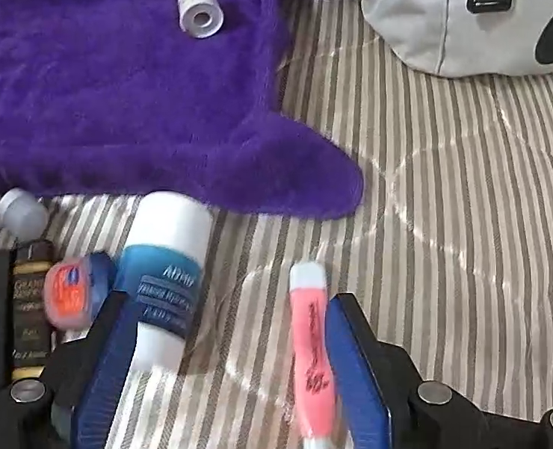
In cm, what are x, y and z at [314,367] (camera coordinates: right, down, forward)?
(1.6, 5.9, 18.1)

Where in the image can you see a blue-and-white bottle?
[167,276]

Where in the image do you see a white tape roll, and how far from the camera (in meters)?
(202, 10), 0.284 meters

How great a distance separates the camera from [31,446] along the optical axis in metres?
0.064

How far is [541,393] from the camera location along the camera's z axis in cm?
18.0

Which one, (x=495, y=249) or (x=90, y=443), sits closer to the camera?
(x=90, y=443)

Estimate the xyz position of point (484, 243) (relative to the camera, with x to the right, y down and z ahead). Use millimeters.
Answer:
(107, 11, 220)

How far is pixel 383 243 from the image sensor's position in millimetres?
223

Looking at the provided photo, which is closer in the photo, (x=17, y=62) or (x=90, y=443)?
(x=90, y=443)

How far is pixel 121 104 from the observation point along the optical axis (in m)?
0.269

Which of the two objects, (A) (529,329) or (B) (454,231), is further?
(B) (454,231)

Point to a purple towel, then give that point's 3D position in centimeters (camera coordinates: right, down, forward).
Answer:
[88,104], at (-12.0, -7.7, 27.1)

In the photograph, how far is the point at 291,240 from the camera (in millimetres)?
224

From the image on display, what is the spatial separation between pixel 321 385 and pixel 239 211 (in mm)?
96

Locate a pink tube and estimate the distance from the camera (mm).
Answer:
(314, 358), 183 mm

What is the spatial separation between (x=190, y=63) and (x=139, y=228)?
0.145 m

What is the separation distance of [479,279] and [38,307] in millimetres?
213

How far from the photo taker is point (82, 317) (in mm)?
189

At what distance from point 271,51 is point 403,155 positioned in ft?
0.310

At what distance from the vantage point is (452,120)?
0.263 meters

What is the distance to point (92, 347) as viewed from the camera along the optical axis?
8.9 centimetres

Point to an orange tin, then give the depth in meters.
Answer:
(69,290), 0.192 meters
